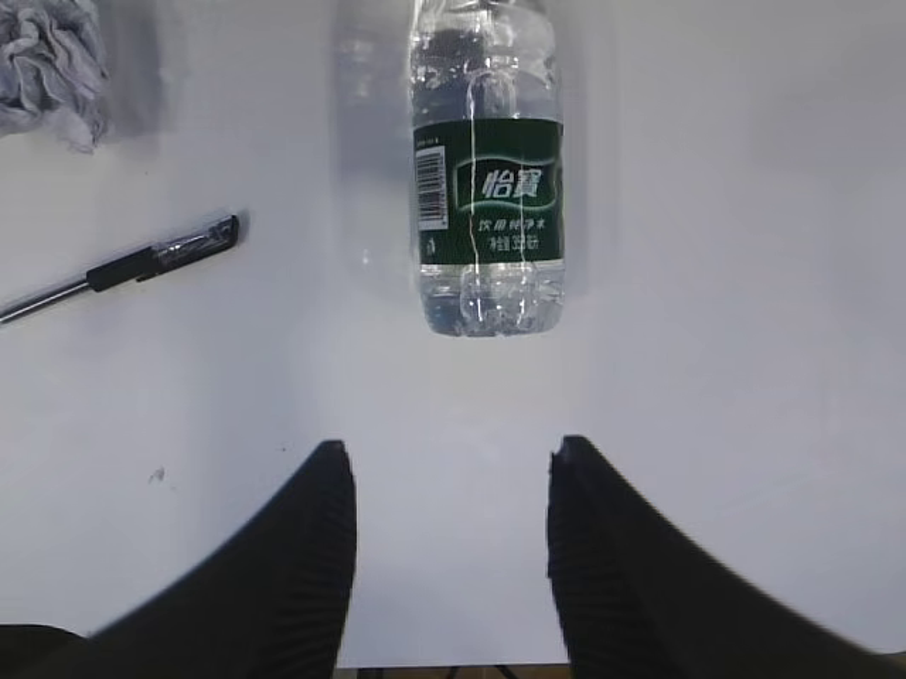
Going by the photo, to move the paper ball located at (50, 64) to where the bottle located at (489, 170) is, would you go right or left?
1. left
2. right
Answer:
2
Across the image, toward the pen located at (135, 268), which way does the bottle located at (489, 170) need to go? Left or right?
1. right
2. left
Answer:
2
When the paper ball located at (50, 64) is moved to the pen located at (135, 268), is the motion up or down in the image?
1. down
2. up
Answer:
1
When the paper ball located at (50, 64) is moved to the bottle located at (489, 170), is the motion up or down in the image?
1. down
2. up
Answer:
1
